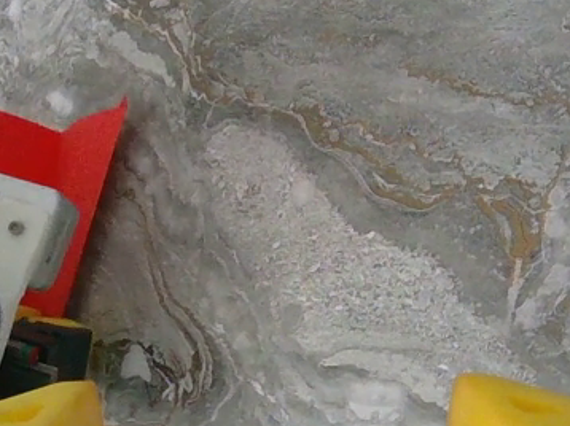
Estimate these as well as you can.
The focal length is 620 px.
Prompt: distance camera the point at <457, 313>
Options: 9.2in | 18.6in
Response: 9.2in

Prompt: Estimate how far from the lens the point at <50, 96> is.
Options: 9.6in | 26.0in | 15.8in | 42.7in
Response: 15.8in

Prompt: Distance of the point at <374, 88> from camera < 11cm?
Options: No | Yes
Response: No

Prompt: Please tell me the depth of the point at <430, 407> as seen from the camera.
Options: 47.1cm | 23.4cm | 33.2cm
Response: 23.4cm

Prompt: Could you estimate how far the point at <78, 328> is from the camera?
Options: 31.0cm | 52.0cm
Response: 31.0cm

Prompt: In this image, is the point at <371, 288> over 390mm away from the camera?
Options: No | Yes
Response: No

